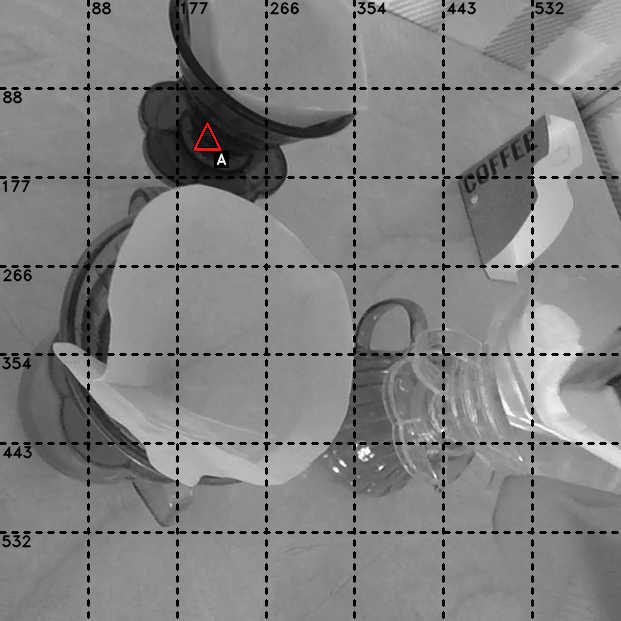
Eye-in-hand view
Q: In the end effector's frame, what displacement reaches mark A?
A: Left 16 mm, up 37 mm, forward 221 mm.
